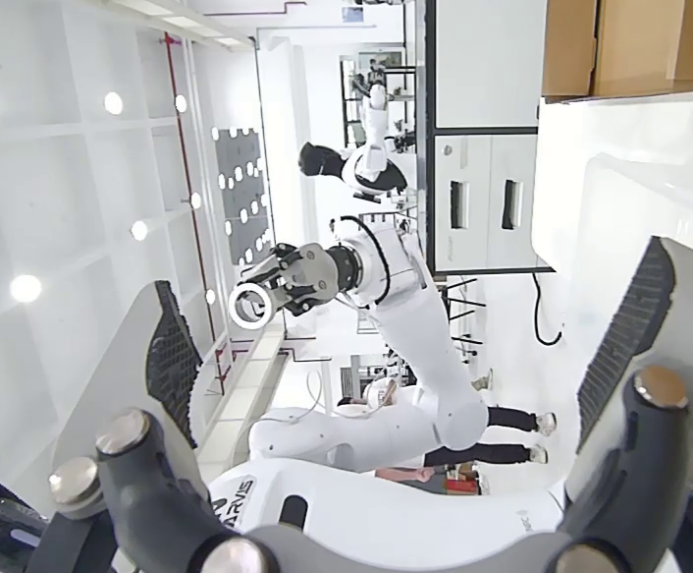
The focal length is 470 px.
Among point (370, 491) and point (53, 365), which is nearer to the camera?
point (370, 491)

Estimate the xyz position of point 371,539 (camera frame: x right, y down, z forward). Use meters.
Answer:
(0.019, 0.235, 0.448)

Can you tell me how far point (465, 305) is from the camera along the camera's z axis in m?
4.186

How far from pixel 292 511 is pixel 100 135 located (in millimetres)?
5733

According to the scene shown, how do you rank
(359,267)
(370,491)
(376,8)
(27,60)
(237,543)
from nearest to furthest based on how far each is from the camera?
(237,543)
(370,491)
(359,267)
(27,60)
(376,8)

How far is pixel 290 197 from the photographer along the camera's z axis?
679.6 centimetres

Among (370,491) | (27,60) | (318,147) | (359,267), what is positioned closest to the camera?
(370,491)

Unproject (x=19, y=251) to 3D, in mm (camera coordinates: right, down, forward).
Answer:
(-2835, -302, 4425)

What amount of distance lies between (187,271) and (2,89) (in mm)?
3160

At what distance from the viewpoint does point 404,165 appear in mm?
2305

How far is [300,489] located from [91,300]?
212.98 inches

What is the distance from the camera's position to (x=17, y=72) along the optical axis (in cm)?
428.4

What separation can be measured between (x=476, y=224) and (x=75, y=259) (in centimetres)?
489.7

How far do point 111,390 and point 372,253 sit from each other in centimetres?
55.8

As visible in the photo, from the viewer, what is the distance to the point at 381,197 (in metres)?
2.294

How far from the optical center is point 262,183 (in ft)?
22.316

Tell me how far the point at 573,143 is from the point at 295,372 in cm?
669.6

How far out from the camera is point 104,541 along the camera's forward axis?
8.6 cm

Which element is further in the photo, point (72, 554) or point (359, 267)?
point (359, 267)

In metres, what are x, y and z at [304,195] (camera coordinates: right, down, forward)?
(-0.664, -1.252, 6.742)

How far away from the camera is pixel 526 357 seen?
306.8 centimetres

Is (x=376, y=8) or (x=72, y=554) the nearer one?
(x=72, y=554)

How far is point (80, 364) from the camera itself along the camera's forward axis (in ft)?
16.731
